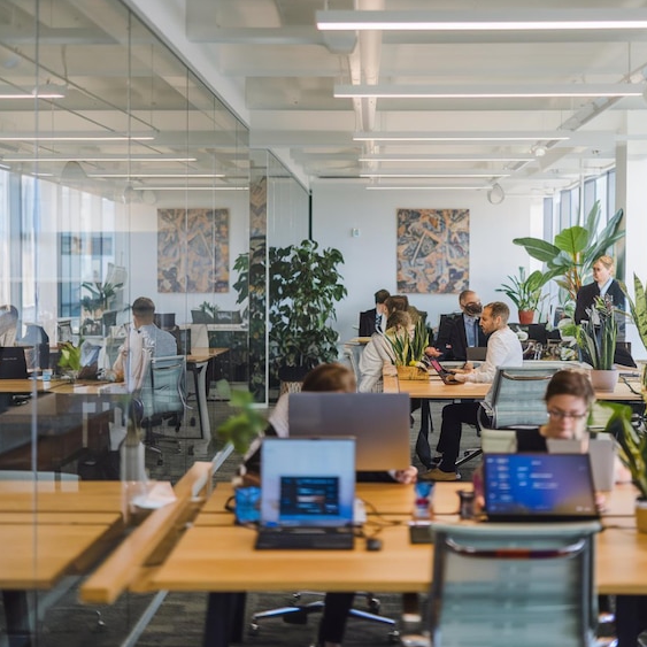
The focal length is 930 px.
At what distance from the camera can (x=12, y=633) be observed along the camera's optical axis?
10.00 ft

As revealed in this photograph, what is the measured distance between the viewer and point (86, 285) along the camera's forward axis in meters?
3.89

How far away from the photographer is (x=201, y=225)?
6.66 meters

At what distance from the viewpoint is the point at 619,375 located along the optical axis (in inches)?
278

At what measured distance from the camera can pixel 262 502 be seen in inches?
122

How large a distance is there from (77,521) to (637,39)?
604 centimetres

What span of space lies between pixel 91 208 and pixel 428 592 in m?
2.23

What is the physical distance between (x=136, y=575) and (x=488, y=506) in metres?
1.17

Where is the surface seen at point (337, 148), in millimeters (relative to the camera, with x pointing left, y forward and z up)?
(-210, 14106, 2663)

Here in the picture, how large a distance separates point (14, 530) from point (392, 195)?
51.6ft

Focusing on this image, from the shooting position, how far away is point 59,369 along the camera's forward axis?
371 cm

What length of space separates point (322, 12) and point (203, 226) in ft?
6.79

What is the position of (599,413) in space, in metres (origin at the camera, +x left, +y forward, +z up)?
(-1.25, 4.20, -0.41)

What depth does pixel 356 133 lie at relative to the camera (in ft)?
32.5

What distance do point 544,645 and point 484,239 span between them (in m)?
16.3

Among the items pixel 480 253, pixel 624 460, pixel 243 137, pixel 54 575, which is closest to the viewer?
pixel 54 575

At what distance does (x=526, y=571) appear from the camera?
2453mm

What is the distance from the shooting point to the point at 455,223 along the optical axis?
18362 mm

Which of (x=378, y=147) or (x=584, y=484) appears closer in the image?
(x=584, y=484)

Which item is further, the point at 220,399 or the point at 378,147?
the point at 378,147

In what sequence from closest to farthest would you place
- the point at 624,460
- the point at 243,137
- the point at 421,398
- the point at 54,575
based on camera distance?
1. the point at 54,575
2. the point at 624,460
3. the point at 421,398
4. the point at 243,137

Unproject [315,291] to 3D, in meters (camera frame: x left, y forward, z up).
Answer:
(0.11, 12.52, 0.43)

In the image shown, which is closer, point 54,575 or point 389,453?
point 54,575
